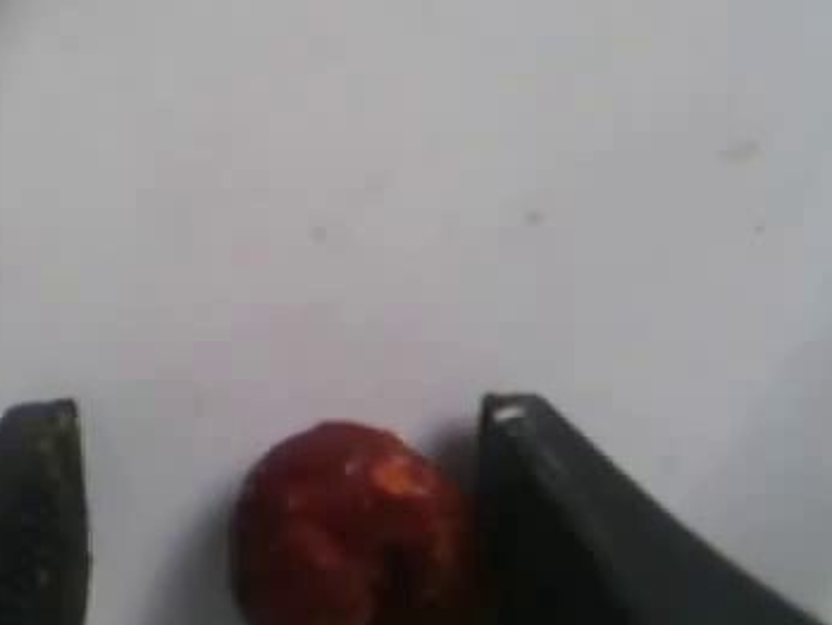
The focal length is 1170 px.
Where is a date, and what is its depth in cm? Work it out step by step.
Position in the image: (358, 580)
Edge pixels: (237, 598), (477, 574)
Size in the image = sqrt((477 - 237)^2 + (598 - 574)^2) = 241 px
Real size ≈ 2.4 cm
Depth = focal length * real size / size in the image = 1170 * 2.4 / 241 = 11.7 cm
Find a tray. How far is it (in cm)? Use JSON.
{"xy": [461, 13], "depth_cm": 11.7}
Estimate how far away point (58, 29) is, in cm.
11.6
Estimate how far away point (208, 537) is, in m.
0.128
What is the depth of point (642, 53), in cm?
11.8
